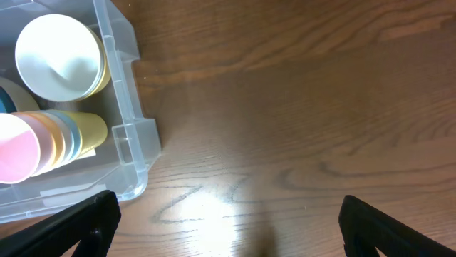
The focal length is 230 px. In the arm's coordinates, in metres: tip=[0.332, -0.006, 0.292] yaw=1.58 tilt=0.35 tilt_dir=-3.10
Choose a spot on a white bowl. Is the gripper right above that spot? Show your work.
White bowl: at (59, 54)
Going straight down, the gripper lands at: (228, 134)
Gap right in the picture ≈ -0.256 m
Gap up in the picture ≈ 0.122 m
Picture right, in the arm's axes = (cos(yaw), sin(yaw)) = (cos(1.58), sin(1.58)) = (-0.009, 1.000)
Picture up, in the arm's axes = (-sin(yaw), cos(yaw)) = (-1.000, -0.009)
Move = gap right × picture right + gap up × picture up = -0.256 × (-0.009, 1.000) + 0.122 × (-1.000, -0.009) = (-0.120, -0.257) m
New position = tip + move = (0.332, -0.006) + (-0.120, -0.257) = (0.212, -0.263) m
Length of the move = √((-0.120)² + (-0.257)²) = 0.284 m
Lined up (within 0.02 m)? 0.284 ≥ 0.02, so no
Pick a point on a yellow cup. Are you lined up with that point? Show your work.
Yellow cup: at (90, 123)
Going straight down, the gripper lands at: (228, 134)
Gap right in the picture ≈ -0.208 m
Gap up in the picture ≈ 0.019 m
Picture right, in the arm's axes = (cos(yaw), sin(yaw)) = (cos(1.58), sin(1.58)) = (-0.009, 1.000)
Picture up, in the arm's axes = (-sin(yaw), cos(yaw)) = (-1.000, -0.009)
Move = gap right × picture right + gap up × picture up = -0.208 × (-0.009, 1.000) + 0.019 × (-1.000, -0.009) = (-0.017, -0.208) m
New position = tip + move = (0.332, -0.006) + (-0.017, -0.208) = (0.315, -0.214) m
Length of the move = √((-0.017)² + (-0.208)²) = 0.209 m
Lined up (within 0.02 m)? 0.209 ≥ 0.02, so no
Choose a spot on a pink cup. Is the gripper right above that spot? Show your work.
Pink cup: at (19, 143)
Going straight down, the gripper lands at: (228, 134)
Gap right in the picture ≈ -0.220 m
Gap up in the picture ≈ 0.004 m
Picture right, in the arm's axes = (cos(yaw), sin(yaw)) = (cos(1.58), sin(1.58)) = (-0.009, 1.000)
Picture up, in the arm's axes = (-sin(yaw), cos(yaw)) = (-1.000, -0.009)
Move = gap right × picture right + gap up × picture up = -0.220 × (-0.009, 1.000) + 0.004 × (-1.000, -0.009) = (-0.002, -0.220) m
New position = tip + move = (0.332, -0.006) + (-0.002, -0.220) = (0.330, -0.226) m
Length of the move = √((-0.002)² + (-0.220)²) = 0.220 m
Lined up (within 0.02 m)? 0.220 ≥ 0.02, so no
